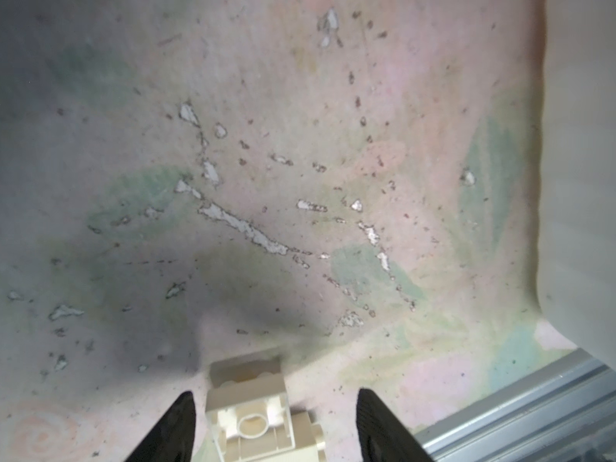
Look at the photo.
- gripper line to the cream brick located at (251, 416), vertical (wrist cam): Down 1.5 centimetres.
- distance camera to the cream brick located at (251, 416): 10.4 centimetres.
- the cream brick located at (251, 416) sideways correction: Left 0.9 centimetres.
